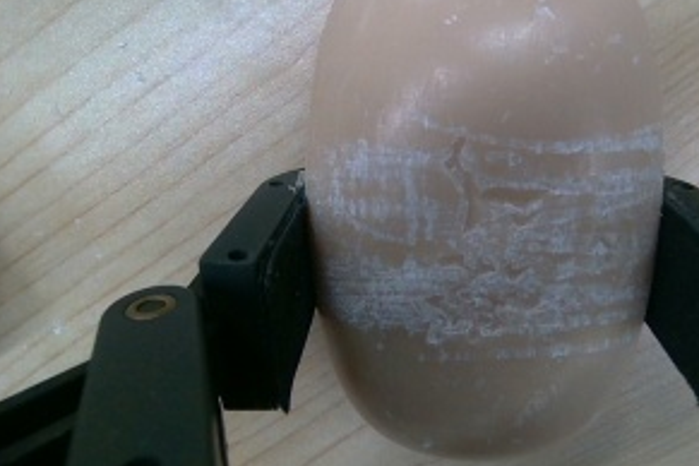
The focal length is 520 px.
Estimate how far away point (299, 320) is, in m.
0.079
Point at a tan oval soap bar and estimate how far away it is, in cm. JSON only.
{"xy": [486, 150], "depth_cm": 6.3}
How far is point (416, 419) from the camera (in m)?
0.077
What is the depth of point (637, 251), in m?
0.072
